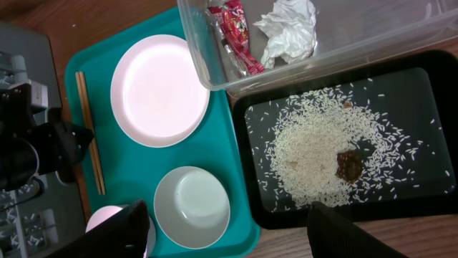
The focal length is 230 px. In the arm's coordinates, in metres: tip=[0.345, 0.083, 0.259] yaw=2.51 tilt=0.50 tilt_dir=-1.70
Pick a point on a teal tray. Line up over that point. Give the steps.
Teal tray: at (137, 164)
Where the gripper would land: (272, 151)
Offset right in the picture ≈ -0.237 m
Offset up in the picture ≈ -0.031 m
Picture right, in the arm's axes = (cos(yaw), sin(yaw)) = (cos(2.51), sin(2.51)) = (-0.807, 0.590)
Picture up, in the arm's axes = (-sin(yaw), cos(yaw)) = (-0.590, -0.807)
Move = offset right × picture right + offset up × picture up = -0.237 × (-0.807, 0.590) + (-0.031) × (-0.590, -0.807) = (0.210, -0.115) m
Target = tip + move = (0.345, 0.083) + (0.210, -0.115) = (0.555, -0.032) m
Distance to move = √(0.210² + (-0.115)²) = 0.239 m
Lined up before moving (within 0.02 m)? 0.239 ≥ 0.02, so no
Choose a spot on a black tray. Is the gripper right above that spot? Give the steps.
Black tray: at (438, 63)
Where the gripper would land: (272, 151)
Offset right in the picture ≈ 0.198 m
Offset up in the picture ≈ 0.115 m
Picture right, in the arm's axes = (cos(yaw), sin(yaw)) = (cos(2.51), sin(2.51)) = (-0.807, 0.590)
Picture up, in the arm's axes = (-sin(yaw), cos(yaw)) = (-0.590, -0.807)
Move = offset right × picture right + offset up × picture up = 0.198 × (-0.807, 0.590) + 0.115 × (-0.590, -0.807) = (-0.228, 0.024) m
Target = tip + move = (0.345, 0.083) + (-0.228, 0.024) = (0.117, 0.107) m
Distance to move = √((-0.228)² + 0.024²) = 0.229 m
Lined up (within 0.02 m)? 0.229 ≥ 0.02, so no
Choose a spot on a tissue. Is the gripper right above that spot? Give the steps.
Tissue: at (287, 24)
Where the gripper would land: (272, 151)
Offset right in the picture ≈ 0.021 m
Offset up in the picture ≈ 0.169 m
Picture right, in the arm's axes = (cos(yaw), sin(yaw)) = (cos(2.51), sin(2.51)) = (-0.807, 0.590)
Picture up, in the arm's axes = (-sin(yaw), cos(yaw)) = (-0.590, -0.807)
Move = offset right × picture right + offset up × picture up = 0.021 × (-0.807, 0.590) + 0.169 × (-0.590, -0.807) = (-0.117, -0.124) m
Target = tip + move = (0.345, 0.083) + (-0.117, -0.124) = (0.228, -0.041) m
Distance to move = √((-0.117)² + (-0.124)²) = 0.170 m
Lined up (within 0.02 m)? 0.170 ≥ 0.02, so no
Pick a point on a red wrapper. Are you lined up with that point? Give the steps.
Red wrapper: at (230, 13)
Where the gripper would land: (272, 151)
Offset right in the picture ≈ -0.062 m
Offset up in the picture ≈ 0.207 m
Picture right, in the arm's axes = (cos(yaw), sin(yaw)) = (cos(2.51), sin(2.51)) = (-0.807, 0.590)
Picture up, in the arm's axes = (-sin(yaw), cos(yaw)) = (-0.590, -0.807)
Move = offset right × picture right + offset up × picture up = -0.062 × (-0.807, 0.590) + 0.207 × (-0.590, -0.807) = (-0.072, -0.204) m
Target = tip + move = (0.345, 0.083) + (-0.072, -0.204) = (0.273, -0.121) m
Distance to move = √((-0.072)² + (-0.204)²) = 0.216 m
Lined up (within 0.02 m)? 0.216 ≥ 0.02, so no
